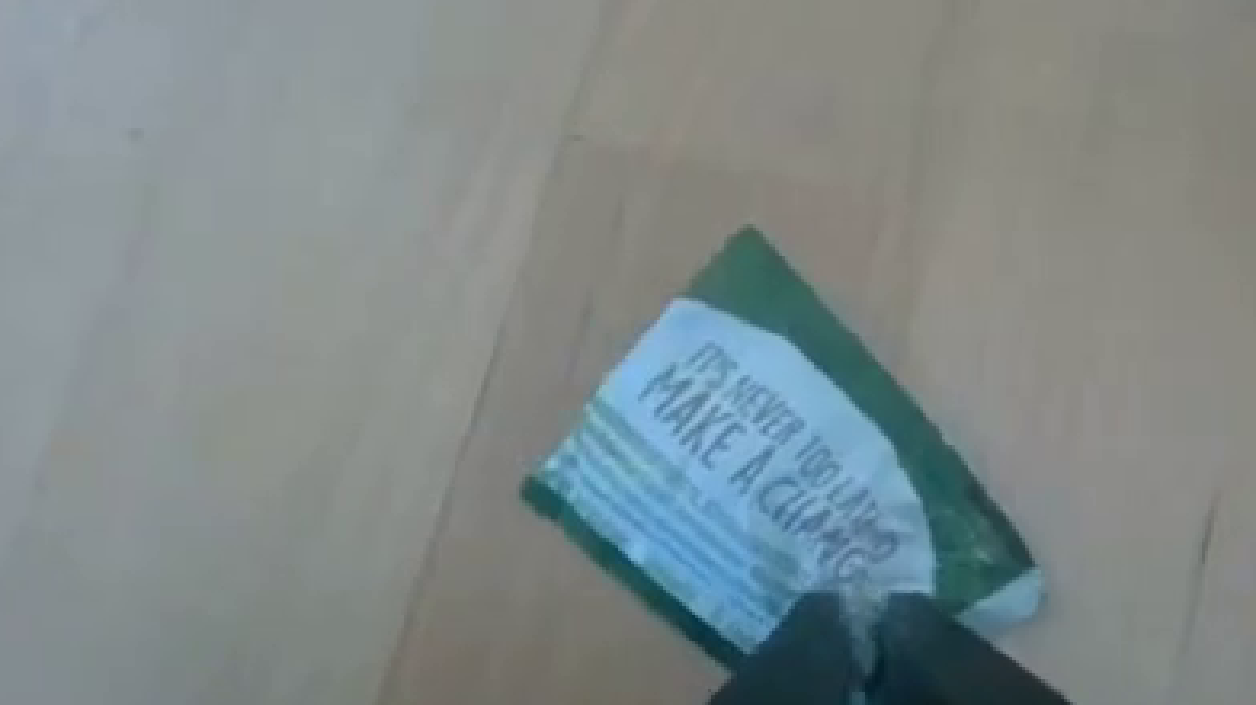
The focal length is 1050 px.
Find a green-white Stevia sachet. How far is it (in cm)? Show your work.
Location: (751, 482)
Endpoints: (679, 627), (908, 399)
Size in pixels = sqrt((908 - 679)^2 + (627 - 399)^2) = 323 px
Physical size: about 3.2 cm
Depth = focal length * physical size / size in pixels = 1050 * 3.2 / 323 = 10.4 cm
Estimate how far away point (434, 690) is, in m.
0.10
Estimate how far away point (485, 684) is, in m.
0.10
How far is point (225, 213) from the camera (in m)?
0.12
